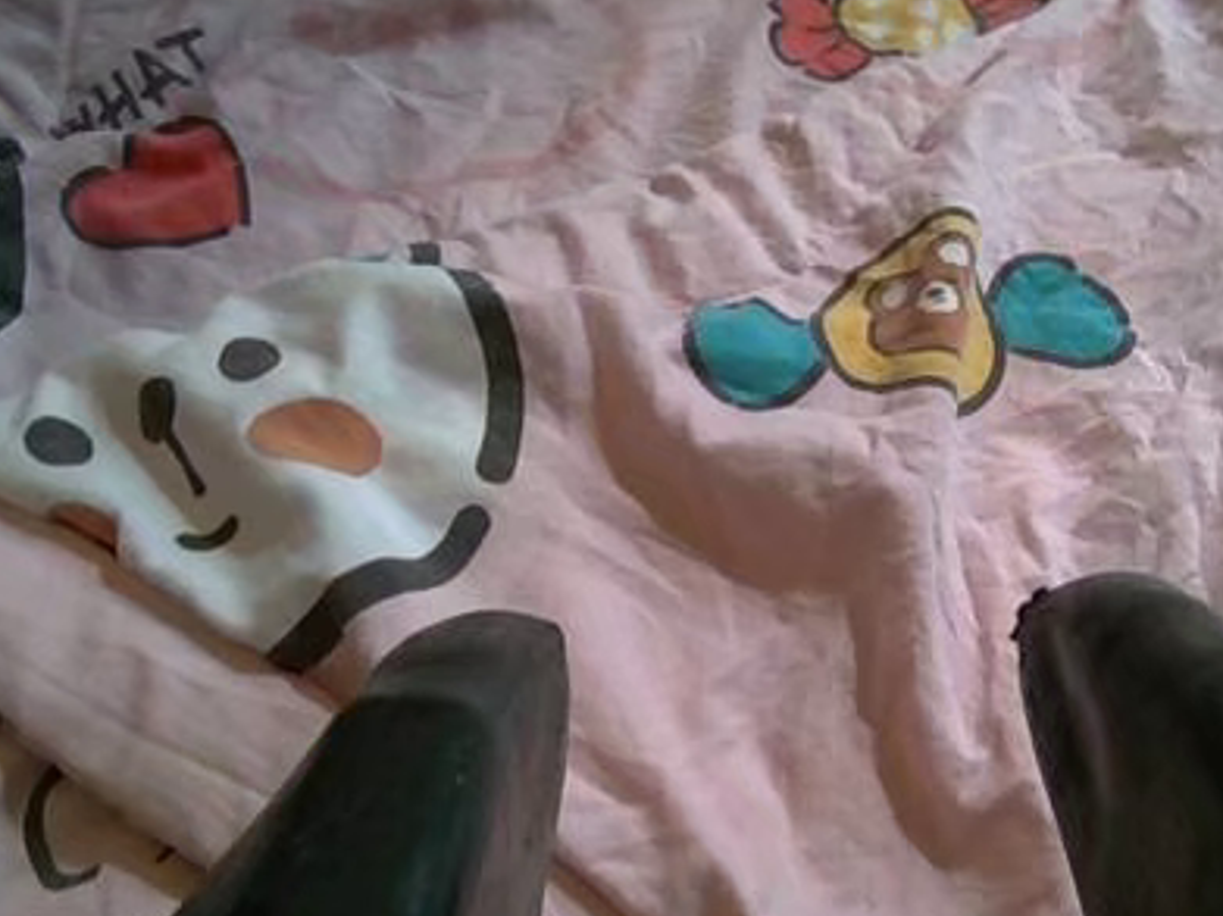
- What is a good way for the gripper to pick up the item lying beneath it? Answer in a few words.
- Gently pinch a raised fold.
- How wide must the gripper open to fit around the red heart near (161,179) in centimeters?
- About 6.4 centimeters.
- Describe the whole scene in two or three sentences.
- A wrinkled pink cloth with cartoon prints fills the view, including a white animal face with orange cheeks, a red heart, wrapped candies and the word "WHAT". Two dark gripper fingers reach in from the bottom edge, one near the middle-left and one at the right.
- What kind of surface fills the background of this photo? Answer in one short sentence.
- It is a wrinkled pink cloth with cartoon prints.
